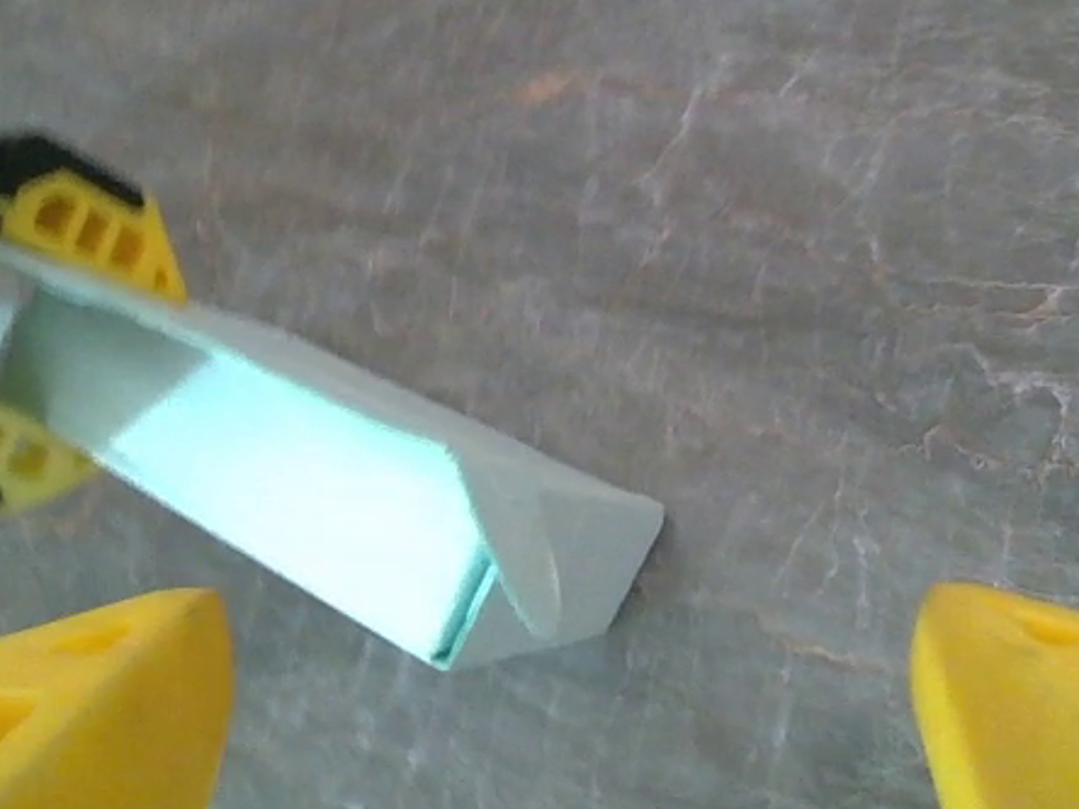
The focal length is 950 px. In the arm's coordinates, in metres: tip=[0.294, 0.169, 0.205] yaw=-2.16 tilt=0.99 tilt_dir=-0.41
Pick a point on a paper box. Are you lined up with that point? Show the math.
Paper box: pixel (317, 465)
Where the gripper would land if lowered straight down: (756, 738)
Error right in the image ≈ -0.081 m
Error up in the image ≈ 0.051 m
Image right, in the arm's axes = (cos(yaw), sin(yaw)) = (cos(-2.16), sin(-2.16)) = (-0.556, -0.831)
Image up, in the arm's axes = (-sin(yaw), cos(yaw)) = (0.831, -0.556)
Move = error right × image right + error up × image up = -0.081 × (-0.556, -0.831) + 0.051 × (0.831, -0.556) = (0.087, 0.039) m
New position = tip + move = (0.294, 0.169) + (0.087, 0.039) = (0.381, 0.208) m
Length of the move = √(0.087² + 0.039²) = 0.095 m
Lined up (within 0.02 m)? 0.095 ≥ 0.02, so no
